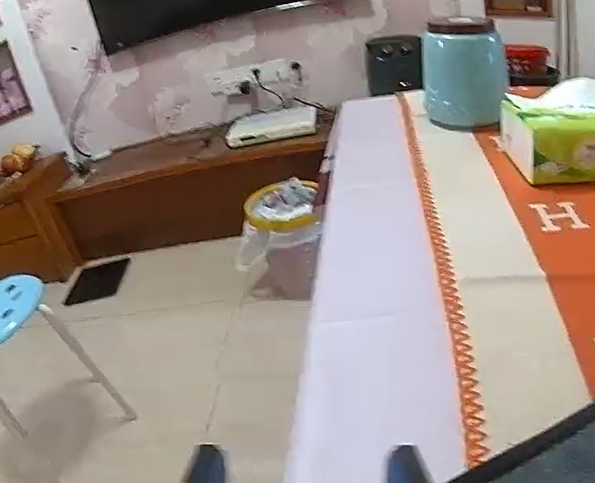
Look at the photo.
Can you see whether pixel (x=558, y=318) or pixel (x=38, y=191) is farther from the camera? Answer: pixel (x=38, y=191)
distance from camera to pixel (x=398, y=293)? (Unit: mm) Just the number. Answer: 335
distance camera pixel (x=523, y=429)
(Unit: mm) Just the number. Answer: 221
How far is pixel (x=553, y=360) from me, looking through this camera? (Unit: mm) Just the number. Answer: 255
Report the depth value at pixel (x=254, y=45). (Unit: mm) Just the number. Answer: 1992
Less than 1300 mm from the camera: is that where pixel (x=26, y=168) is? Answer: No.
